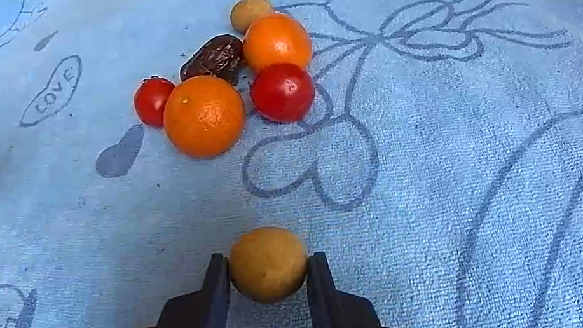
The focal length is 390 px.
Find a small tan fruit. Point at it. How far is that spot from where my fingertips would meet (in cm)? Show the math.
Where the fingertips would meet: pixel (271, 272), depth ≈ 12.9 cm
Small tan fruit: pixel (269, 264), depth ≈ 11.2 cm
Forward = object depth − fingertip depth = 11.2 − 12.9 = -1.7 cm
Right of the fingertips ≈ -0.1 cm
Down from the fingertips ≈ -0.7 cm
Straight-line distance = √(forward² + right² + down²) = √((-1.7)² + (-0.1)² + (-0.7)²) = 1.8 cm
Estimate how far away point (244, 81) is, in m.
0.219
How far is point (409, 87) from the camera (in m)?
0.182
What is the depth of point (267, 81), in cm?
17.9
